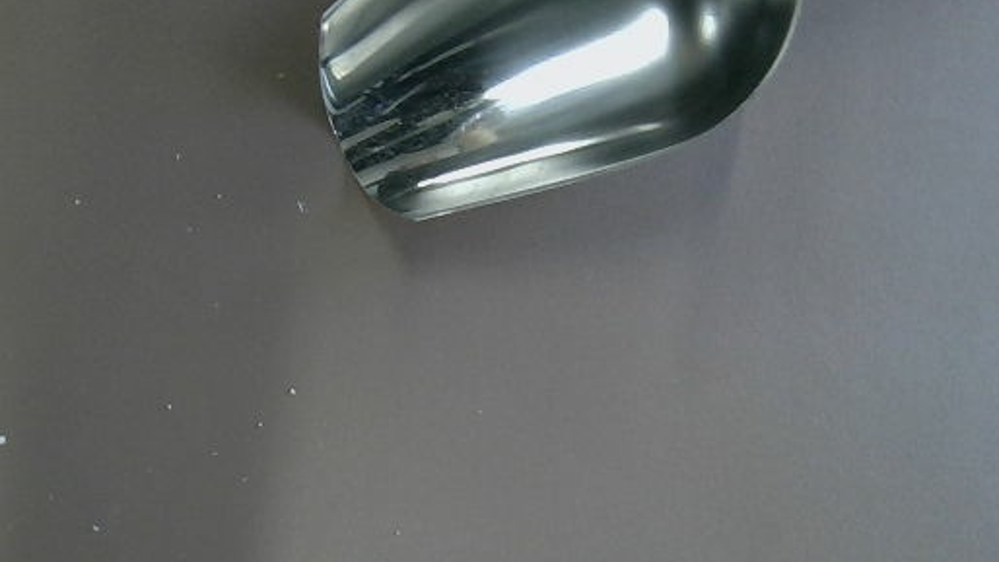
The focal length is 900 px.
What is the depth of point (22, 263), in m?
0.307
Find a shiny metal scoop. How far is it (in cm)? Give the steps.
Pixel: (504, 63)
Endpoints: (321, 73), (768, 73)
Size in pixels = 768 − 321 = 447 px
Actual size ≈ 13.6 cm
Distance from the camera = focal length × actual size ÷ size in pixels = 900 × 13.6 ÷ 447 = 27.4 cm
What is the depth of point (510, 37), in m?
0.274
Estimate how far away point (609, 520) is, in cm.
31.8
